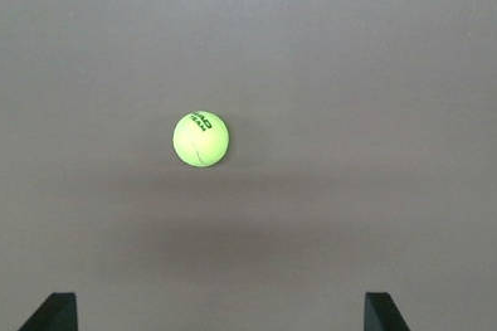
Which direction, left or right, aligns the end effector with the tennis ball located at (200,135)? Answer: Left.
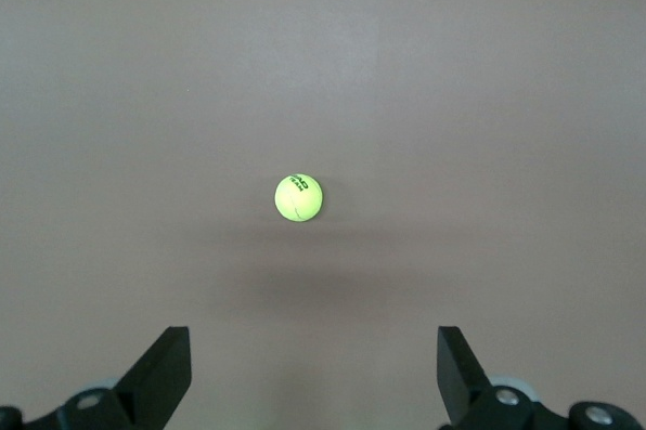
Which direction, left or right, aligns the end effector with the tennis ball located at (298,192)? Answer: Left.
